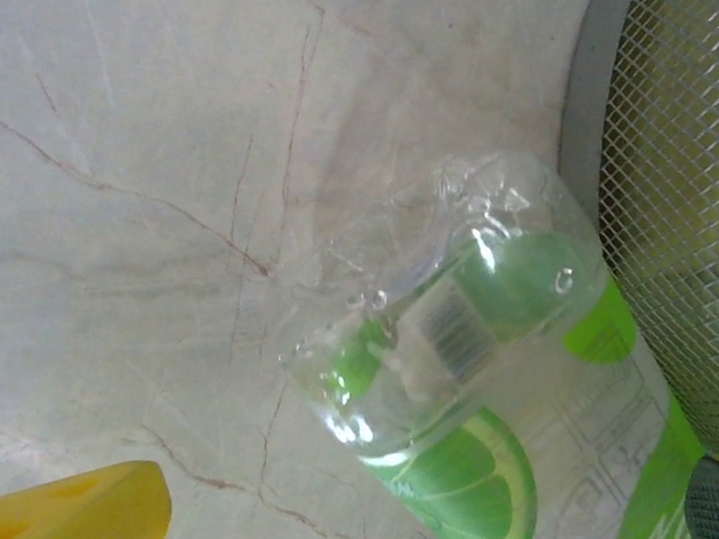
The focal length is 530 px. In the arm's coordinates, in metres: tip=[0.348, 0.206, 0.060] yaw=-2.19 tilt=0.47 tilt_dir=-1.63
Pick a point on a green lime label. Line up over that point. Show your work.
Green lime label: at (469, 487)
Where the gripper would land: (428, 487)
Offset right in the image ≈ 0.004 m
Offset up in the image ≈ 0.004 m
Image right, in the arm's axes = (cos(yaw), sin(yaw)) = (cos(-2.19), sin(-2.19)) = (-0.580, -0.814)
Image up, in the arm's axes = (-sin(yaw), cos(yaw)) = (0.814, -0.580)
Move = offset right × image right + offset up × image up = 0.004 × (-0.580, -0.814) + 0.004 × (0.814, -0.580) = (0.001, -0.006) m
New position = tip + move = (0.348, 0.206) + (0.001, -0.006) = (0.349, 0.200) m
Distance to move = √(0.001² + (-0.006)²) = 0.006 m
Lined up already (within 0.02 m)? 0.006 < 0.02, so yes
